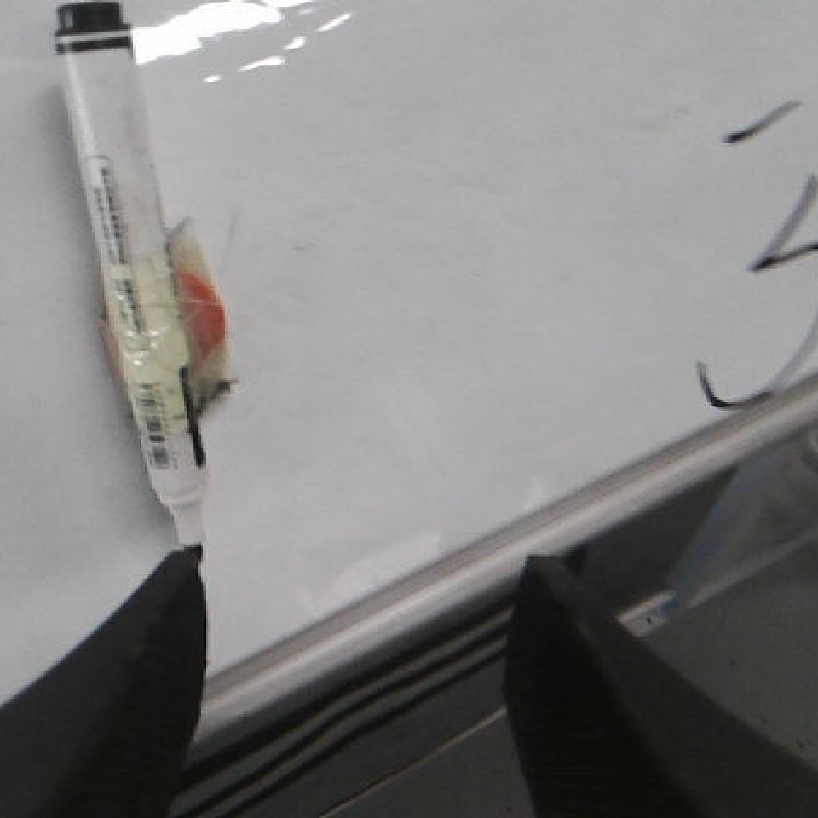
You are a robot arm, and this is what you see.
How much should the hand move in the plane at right angles to the fingers to point right at the marker seen at x=104, y=97?
5.1 cm left, then 6.4 cm up

how far do I still have to push forward to be even with the marker seen at x=104, y=97
around 8.5 cm

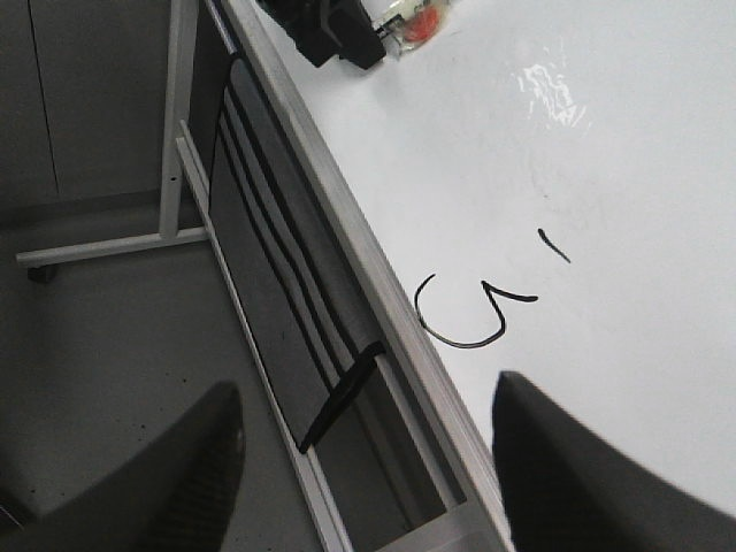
How much should the hand move in the plane at right angles to the fingers to point right at the whiteboard seen at x=576, y=120?
12.4 cm right, then 3.3 cm up

how far do I still have to push forward to be even with the whiteboard seen at x=576, y=120
around 24.5 cm

